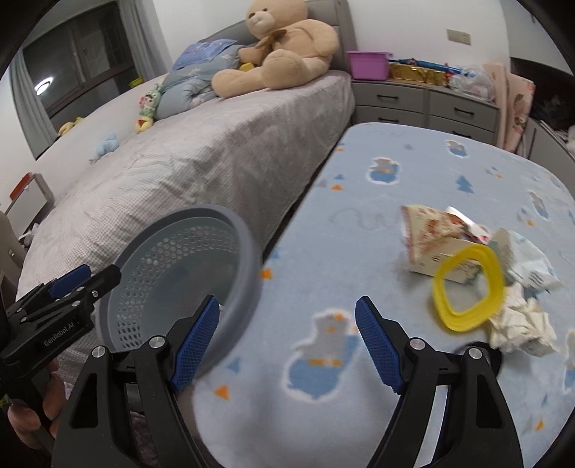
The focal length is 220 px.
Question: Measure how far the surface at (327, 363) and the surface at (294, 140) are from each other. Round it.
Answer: Around 74cm

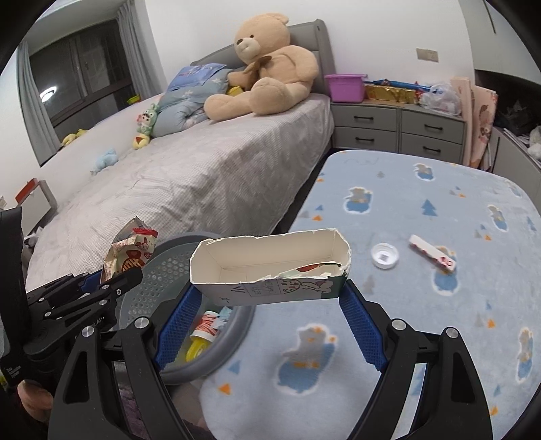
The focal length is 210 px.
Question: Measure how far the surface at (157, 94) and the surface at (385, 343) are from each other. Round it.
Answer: Around 249cm

